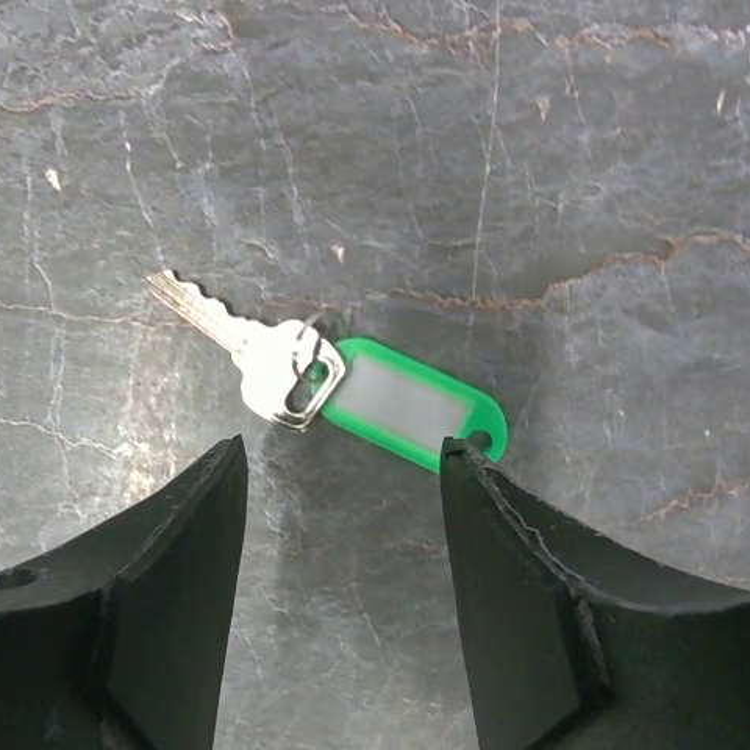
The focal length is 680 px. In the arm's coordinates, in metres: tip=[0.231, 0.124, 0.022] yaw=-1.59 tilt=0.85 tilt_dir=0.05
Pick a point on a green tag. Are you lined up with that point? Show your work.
Green tag: at (400, 405)
Going straight down, the gripper lands at: (348, 443)
Error right in the image ≈ 0.013 m
Error up in the image ≈ 0.009 m
Image right, in the arm's axes = (cos(yaw), sin(yaw)) = (cos(-1.59), sin(-1.59)) = (-0.019, -1.000)
Image up, in the arm's axes = (-sin(yaw), cos(yaw)) = (1.000, -0.019)
Move = error right * image right + error up * image up = 0.013 * (-0.019, -1.000) + 0.009 * (1.000, -0.019) = (0.009, -0.013) m
Goal = tip + move = (0.231, 0.124) + (0.009, -0.013) = (0.240, 0.111) m
Distance to move = sqrt(0.009^2 + (-0.013)^2) = 0.016 m
Lined up (within 0.02 m)? 0.016 < 0.02, so yes
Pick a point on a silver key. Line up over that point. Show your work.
Silver key: at (272, 350)
Going straight down, the gripper lands at: (348, 443)
Error right in the image ≈ -0.018 m
Error up in the image ≈ 0.023 m
Image right, in the arm's axes = (cos(yaw), sin(yaw)) = (cos(-1.59), sin(-1.59)) = (-0.019, -1.000)
Image up, in the arm's axes = (-sin(yaw), cos(yaw)) = (1.000, -0.019)
Move = error right * image right + error up * image up = -0.018 * (-0.019, -1.000) + 0.023 * (1.000, -0.019) = (0.023, 0.018) m
Goal = tip + move = (0.231, 0.124) + (0.023, 0.018) = (0.254, 0.142) m
Distance to move = sqrt(0.023^2 + 0.018^2) = 0.029 m
Lined up already (within 0.02 m)? 0.029 >= 0.02, so no
